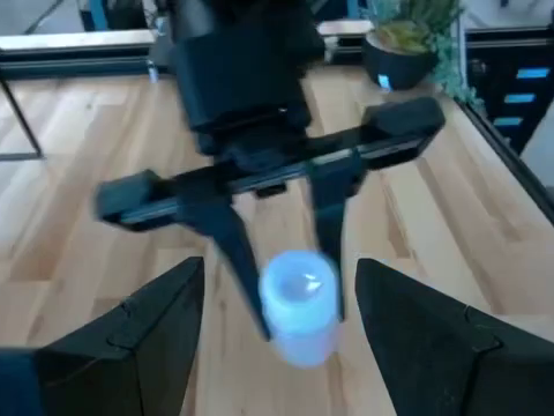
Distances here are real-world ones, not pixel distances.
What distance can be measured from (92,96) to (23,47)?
0.211m

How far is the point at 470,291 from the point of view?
0.300 meters

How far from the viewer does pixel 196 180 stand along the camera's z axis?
0.188 metres

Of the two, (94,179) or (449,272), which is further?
(94,179)

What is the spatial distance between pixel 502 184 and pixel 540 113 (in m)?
0.361

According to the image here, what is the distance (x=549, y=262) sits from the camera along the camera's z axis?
321 millimetres

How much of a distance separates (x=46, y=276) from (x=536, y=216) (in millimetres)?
439

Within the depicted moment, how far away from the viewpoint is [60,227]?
1.119 feet

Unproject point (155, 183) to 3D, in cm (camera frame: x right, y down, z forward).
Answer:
(-6.6, -1.3, 19.8)

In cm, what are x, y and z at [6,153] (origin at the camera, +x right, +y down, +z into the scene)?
(-32.2, -6.5, 42.1)

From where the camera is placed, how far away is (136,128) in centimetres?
45.8

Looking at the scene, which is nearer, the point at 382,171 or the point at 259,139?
the point at 259,139

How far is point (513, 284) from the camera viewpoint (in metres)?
0.305

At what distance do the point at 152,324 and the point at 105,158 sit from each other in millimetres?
400

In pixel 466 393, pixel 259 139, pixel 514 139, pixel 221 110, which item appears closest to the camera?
pixel 466 393

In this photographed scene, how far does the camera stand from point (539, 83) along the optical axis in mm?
613

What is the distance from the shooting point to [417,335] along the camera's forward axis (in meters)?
0.077
